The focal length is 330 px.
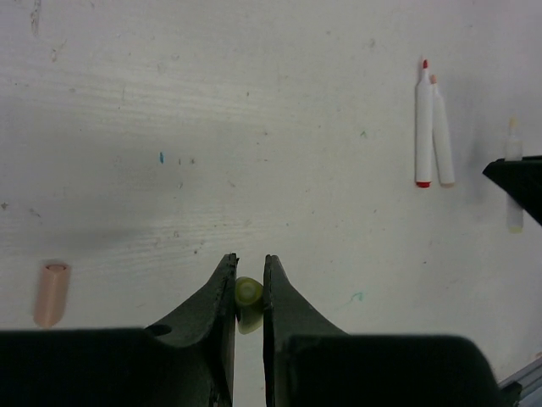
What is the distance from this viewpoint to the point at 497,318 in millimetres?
478

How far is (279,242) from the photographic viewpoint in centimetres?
24.6

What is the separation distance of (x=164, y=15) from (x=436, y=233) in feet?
1.04

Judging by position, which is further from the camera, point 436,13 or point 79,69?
point 436,13

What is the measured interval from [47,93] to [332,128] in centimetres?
17.7

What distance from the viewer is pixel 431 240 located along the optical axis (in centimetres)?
34.7

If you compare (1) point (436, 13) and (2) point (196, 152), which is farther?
(1) point (436, 13)

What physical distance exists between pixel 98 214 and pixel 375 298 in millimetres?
255

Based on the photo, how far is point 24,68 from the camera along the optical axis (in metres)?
0.15

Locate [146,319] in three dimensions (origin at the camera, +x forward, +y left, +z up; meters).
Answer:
(0.207, 0.081, -0.071)

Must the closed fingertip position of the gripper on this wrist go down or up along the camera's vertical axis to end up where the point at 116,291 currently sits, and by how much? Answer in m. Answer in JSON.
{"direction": "down", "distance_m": 0.026}

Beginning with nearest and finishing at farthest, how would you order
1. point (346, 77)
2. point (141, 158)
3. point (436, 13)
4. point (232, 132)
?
point (141, 158), point (232, 132), point (346, 77), point (436, 13)

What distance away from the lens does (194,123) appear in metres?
0.20

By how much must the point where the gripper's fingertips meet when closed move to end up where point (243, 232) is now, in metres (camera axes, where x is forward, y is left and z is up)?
(0.080, 0.014, 0.006)

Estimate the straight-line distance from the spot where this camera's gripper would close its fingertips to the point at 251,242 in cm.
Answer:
8.6

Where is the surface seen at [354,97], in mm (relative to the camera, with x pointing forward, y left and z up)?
(252, -60, 83)

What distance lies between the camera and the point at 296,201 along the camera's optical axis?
24.6 cm

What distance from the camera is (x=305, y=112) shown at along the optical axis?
0.763ft

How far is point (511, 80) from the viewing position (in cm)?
35.7

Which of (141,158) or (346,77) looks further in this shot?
(346,77)

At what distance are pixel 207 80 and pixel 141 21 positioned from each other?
0.145ft

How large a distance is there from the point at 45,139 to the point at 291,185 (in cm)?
14.9

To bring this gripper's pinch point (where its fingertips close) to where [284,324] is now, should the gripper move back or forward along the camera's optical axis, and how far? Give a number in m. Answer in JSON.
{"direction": "back", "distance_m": 0.072}

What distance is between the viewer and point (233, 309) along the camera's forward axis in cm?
10.5

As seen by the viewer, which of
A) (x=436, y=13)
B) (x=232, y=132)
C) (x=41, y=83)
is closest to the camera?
(x=41, y=83)

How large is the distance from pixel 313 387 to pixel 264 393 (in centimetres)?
27.5

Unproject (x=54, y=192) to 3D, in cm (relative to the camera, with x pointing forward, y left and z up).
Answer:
(16.7, 11.3, 0.7)
